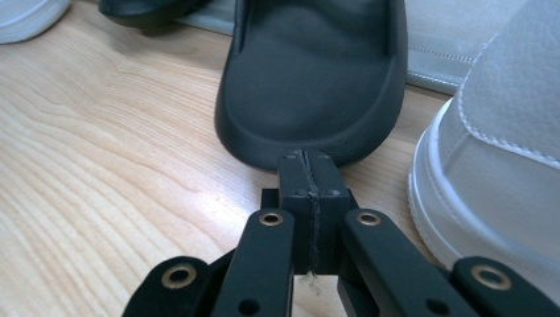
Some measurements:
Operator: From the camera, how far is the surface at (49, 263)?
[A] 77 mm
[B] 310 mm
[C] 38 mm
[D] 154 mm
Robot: [D] 154 mm
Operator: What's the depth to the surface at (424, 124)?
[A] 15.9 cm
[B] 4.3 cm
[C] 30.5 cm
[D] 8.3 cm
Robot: [A] 15.9 cm
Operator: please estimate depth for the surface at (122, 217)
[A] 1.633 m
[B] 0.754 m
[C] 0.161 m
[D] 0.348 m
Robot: [C] 0.161 m
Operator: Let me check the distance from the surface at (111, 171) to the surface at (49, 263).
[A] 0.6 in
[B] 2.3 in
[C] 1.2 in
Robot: [B] 2.3 in
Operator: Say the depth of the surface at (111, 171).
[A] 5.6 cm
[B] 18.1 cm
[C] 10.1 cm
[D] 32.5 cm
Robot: [B] 18.1 cm
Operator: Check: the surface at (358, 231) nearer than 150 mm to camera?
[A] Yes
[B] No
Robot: [A] Yes
